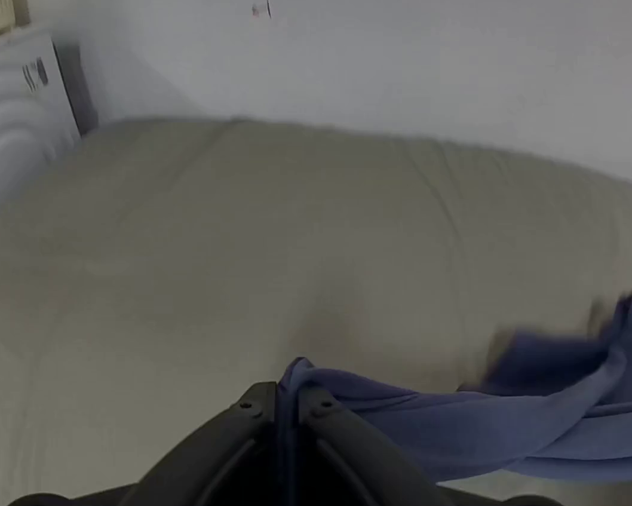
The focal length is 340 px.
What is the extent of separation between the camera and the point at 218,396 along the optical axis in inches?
9.96

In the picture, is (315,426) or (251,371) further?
(251,371)

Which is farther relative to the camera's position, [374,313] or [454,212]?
[454,212]

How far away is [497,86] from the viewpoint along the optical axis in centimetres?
67.3

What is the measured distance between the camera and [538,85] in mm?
641

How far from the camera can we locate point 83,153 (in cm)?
57.3

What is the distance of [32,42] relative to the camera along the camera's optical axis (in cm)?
57.1

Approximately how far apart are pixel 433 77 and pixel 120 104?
2.986 ft

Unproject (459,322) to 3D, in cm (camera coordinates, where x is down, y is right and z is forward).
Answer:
(6.8, 13.9, 30.9)

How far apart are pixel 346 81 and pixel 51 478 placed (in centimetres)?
87.5

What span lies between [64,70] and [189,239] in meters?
0.983

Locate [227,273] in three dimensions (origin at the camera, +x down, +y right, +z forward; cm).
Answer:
(2.3, -9.3, 35.1)

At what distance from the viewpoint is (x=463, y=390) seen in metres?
0.258

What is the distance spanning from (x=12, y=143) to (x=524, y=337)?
1.096 metres

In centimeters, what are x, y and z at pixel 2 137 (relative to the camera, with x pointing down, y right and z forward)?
(-28.5, -78.2, 57.0)

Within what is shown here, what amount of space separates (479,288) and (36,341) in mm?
476

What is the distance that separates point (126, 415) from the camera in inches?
9.13

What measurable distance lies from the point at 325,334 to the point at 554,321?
248 mm

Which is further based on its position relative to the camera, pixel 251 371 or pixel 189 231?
pixel 189 231

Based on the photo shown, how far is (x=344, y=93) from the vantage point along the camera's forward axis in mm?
767

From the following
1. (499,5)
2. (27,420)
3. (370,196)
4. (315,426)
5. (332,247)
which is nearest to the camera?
(315,426)

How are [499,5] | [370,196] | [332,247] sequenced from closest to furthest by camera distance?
[332,247]
[370,196]
[499,5]

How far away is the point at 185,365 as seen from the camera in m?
0.271
